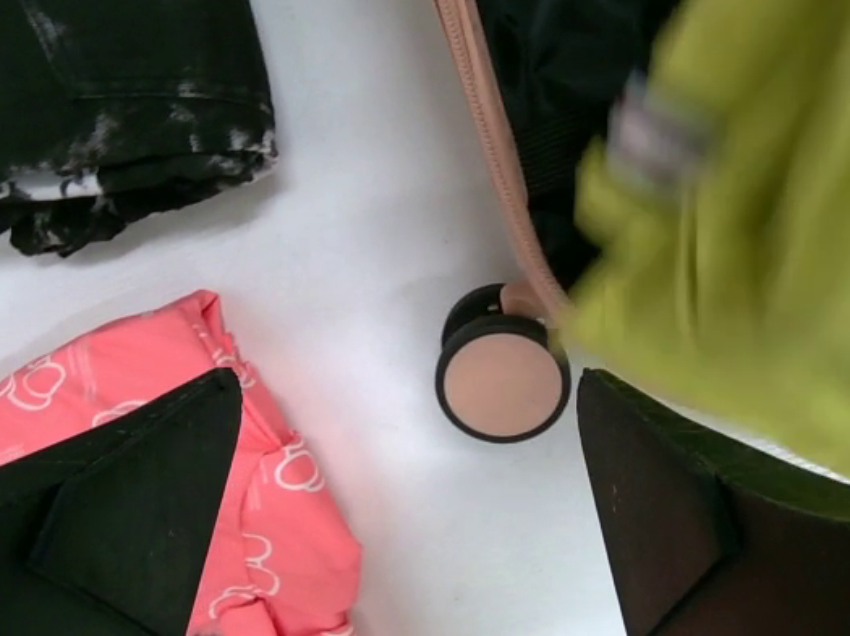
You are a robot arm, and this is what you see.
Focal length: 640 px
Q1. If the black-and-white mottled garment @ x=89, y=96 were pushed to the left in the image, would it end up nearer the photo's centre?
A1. no

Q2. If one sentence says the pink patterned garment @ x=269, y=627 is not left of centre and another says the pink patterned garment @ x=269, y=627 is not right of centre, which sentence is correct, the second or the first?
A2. the second

